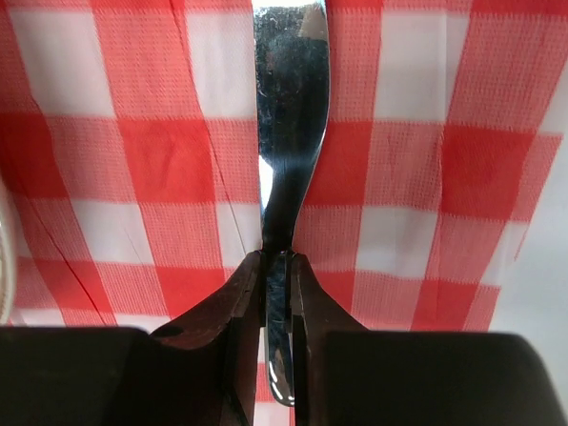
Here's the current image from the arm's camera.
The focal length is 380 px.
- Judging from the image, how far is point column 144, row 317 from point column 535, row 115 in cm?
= 17.6
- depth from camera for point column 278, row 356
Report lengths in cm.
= 16.2
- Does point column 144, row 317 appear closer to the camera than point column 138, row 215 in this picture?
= no
